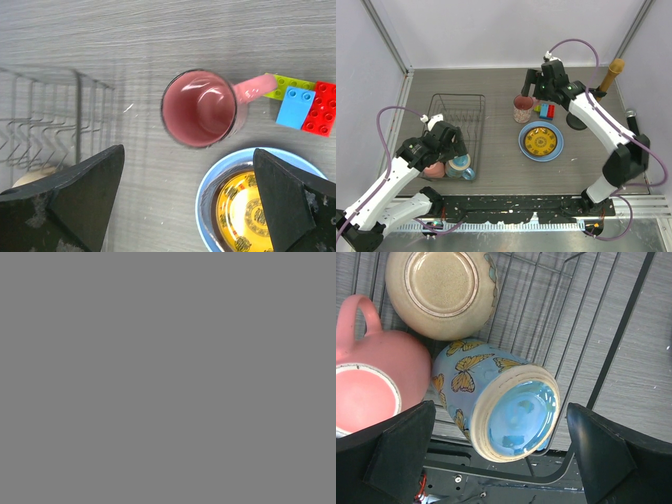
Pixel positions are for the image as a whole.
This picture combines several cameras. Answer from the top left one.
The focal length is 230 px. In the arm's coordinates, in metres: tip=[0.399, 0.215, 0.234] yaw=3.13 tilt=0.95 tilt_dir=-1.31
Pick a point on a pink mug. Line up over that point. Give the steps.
Pink mug: at (201, 107)
Where the gripper would land: (239, 139)
Error right in the picture ≈ -0.056 m
Error up in the picture ≈ 0.049 m
Picture right, in the arm's axes = (cos(yaw), sin(yaw)) = (cos(3.13), sin(3.13)) = (-1.000, 0.012)
Picture up, in the arm's axes = (-sin(yaw), cos(yaw)) = (-0.012, -1.000)
Move = error right × picture right + error up × picture up = -0.056 × (-1.000, 0.012) + 0.049 × (-0.012, -1.000) = (0.055, -0.050) m
New position = tip + move = (0.399, 0.215) + (0.055, -0.050) = (0.454, 0.165) m
Distance to move = √(0.055² + (-0.050)²) = 0.074 m
Lined up to begin with (within 0.02 m)? 0.074 ≥ 0.02, so no
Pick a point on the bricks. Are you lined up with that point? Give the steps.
Bricks: at (308, 102)
Where the gripper would land: (239, 139)
Error right in the picture ≈ 0.089 m
Error up in the picture ≈ 0.047 m
Picture right, in the arm's axes = (cos(yaw), sin(yaw)) = (cos(3.13), sin(3.13)) = (-1.000, 0.012)
Picture up, in the arm's axes = (-sin(yaw), cos(yaw)) = (-0.012, -1.000)
Move = error right × picture right + error up × picture up = 0.089 × (-1.000, 0.012) + 0.047 × (-0.012, -1.000) = (-0.090, -0.046) m
New position = tip + move = (0.399, 0.215) + (-0.090, -0.046) = (0.309, 0.169) m
Distance to move = √((-0.090)² + (-0.046)²) = 0.101 m
Lined up (within 0.02 m)? 0.101 ≥ 0.02, so no
